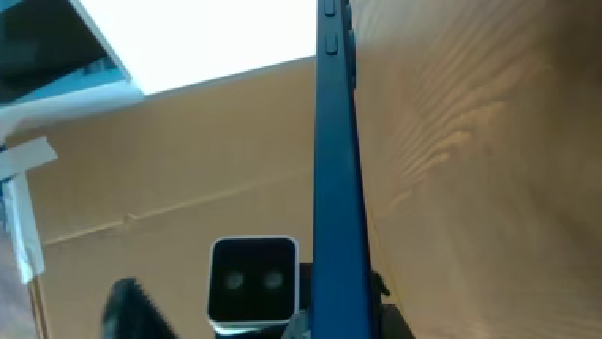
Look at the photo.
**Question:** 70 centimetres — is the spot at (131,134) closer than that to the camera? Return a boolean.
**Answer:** False

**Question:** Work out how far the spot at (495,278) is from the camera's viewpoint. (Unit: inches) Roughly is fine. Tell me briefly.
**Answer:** The distance between the lens and the spot at (495,278) is 18 inches.

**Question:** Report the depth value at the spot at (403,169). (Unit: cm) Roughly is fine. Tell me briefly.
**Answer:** In this image, the depth of the spot at (403,169) is roughly 65 centimetres.

